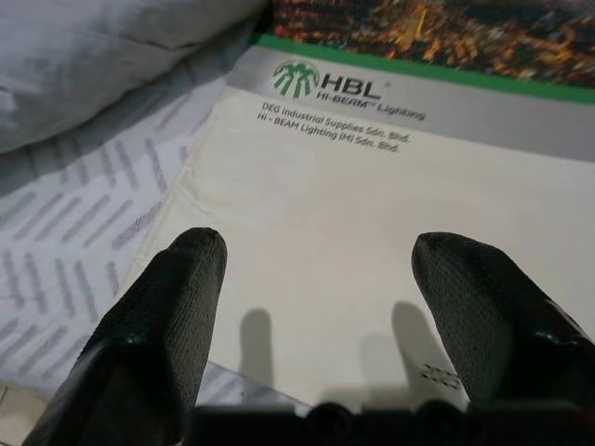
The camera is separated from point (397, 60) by 21.5 centimetres.
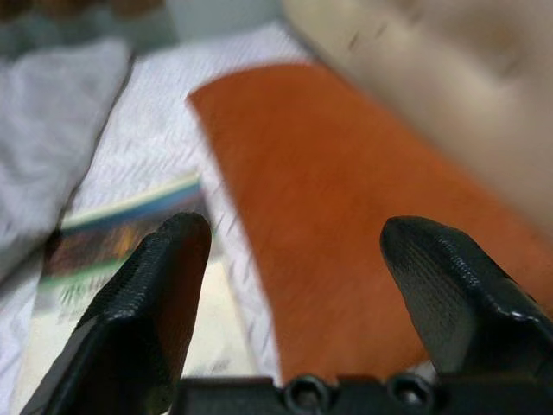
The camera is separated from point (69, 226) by 44.2 centimetres.
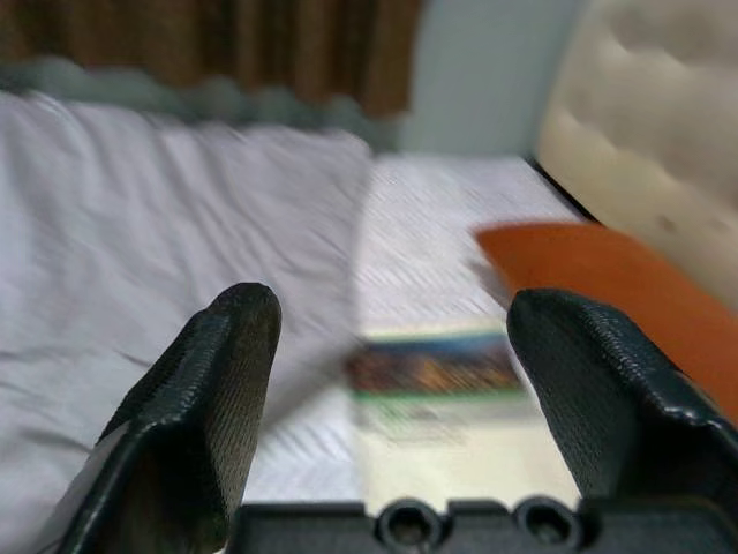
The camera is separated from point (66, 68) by 100.3 centimetres.
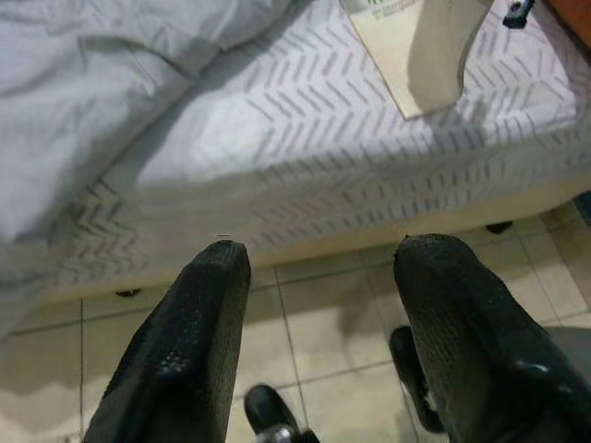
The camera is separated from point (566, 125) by 43.0 centimetres.
